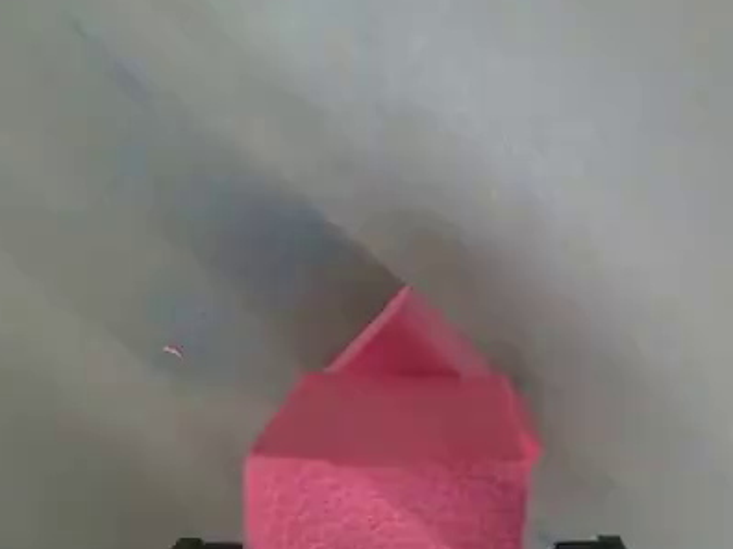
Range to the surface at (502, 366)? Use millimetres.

approximately 262 mm

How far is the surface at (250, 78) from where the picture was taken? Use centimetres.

approximately 25.9 cm

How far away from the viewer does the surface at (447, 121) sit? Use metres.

approximately 0.254 m

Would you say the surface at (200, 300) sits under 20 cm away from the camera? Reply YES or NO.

NO

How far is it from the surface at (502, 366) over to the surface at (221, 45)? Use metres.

approximately 0.151 m

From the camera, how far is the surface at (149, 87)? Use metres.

approximately 0.264 m

